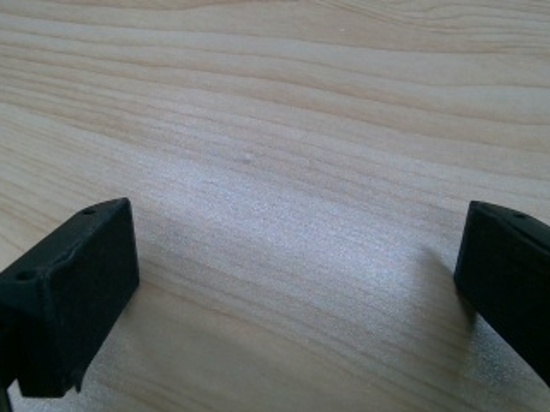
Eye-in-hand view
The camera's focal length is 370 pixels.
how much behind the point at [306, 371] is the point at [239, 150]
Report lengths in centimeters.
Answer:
2.7 cm
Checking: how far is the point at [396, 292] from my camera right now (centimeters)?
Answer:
10.1 cm
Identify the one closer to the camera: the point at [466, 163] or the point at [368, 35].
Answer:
The point at [466, 163]
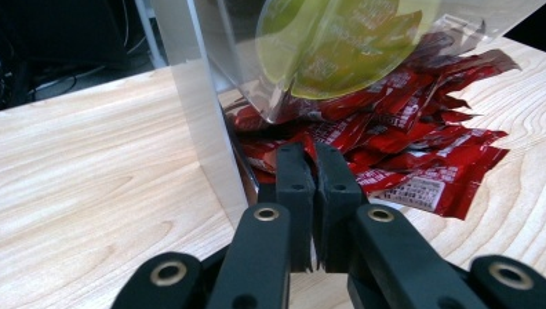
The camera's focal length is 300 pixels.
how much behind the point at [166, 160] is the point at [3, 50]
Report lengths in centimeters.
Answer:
111.7 cm
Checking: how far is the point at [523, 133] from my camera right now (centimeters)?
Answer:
28.6 cm
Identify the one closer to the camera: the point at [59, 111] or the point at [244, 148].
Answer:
The point at [244, 148]
